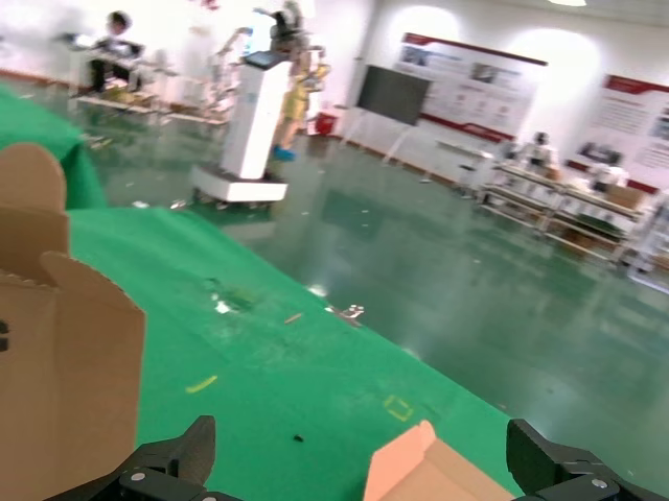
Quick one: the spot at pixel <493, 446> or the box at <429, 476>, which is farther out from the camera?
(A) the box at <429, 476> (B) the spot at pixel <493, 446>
(B)
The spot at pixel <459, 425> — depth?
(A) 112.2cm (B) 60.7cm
(B)
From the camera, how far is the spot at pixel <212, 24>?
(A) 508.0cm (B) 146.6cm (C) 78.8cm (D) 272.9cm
(A)
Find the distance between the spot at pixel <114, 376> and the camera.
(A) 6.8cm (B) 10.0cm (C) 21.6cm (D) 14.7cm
(C)
